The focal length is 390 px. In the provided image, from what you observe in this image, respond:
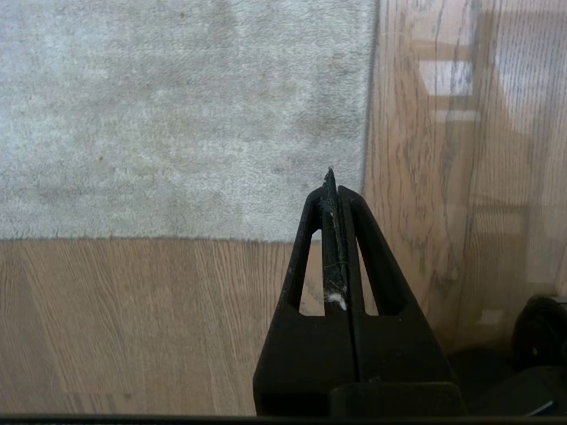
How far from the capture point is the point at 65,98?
478 millimetres

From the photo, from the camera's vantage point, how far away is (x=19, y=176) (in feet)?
1.701

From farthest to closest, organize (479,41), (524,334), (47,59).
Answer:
(524,334), (47,59), (479,41)

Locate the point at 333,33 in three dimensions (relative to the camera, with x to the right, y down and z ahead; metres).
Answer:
(0.056, -0.199, 0.425)

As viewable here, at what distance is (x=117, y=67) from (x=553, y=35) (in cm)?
50.6

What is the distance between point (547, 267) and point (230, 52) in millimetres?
507

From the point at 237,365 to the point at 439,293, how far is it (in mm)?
326

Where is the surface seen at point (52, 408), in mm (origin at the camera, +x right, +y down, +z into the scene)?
(-389, 331, 655)

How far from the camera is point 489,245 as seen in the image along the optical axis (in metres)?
0.508

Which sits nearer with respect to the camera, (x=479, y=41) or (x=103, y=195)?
(x=479, y=41)

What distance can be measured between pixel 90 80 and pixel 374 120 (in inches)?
13.63

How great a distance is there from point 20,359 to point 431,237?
0.669 meters

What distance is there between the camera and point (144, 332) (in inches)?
23.39

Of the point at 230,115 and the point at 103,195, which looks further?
the point at 103,195

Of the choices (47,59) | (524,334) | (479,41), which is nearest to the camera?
(479,41)

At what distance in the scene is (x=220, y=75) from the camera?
454mm

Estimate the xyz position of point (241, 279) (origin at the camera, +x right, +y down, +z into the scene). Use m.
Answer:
(-0.059, 0.097, 0.552)

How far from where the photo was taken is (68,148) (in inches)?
19.64

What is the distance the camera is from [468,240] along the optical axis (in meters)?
0.508

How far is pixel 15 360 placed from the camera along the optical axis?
63.1 centimetres

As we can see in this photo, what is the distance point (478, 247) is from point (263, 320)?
0.322m

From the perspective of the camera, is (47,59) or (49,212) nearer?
(47,59)

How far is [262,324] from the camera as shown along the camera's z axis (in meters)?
0.571
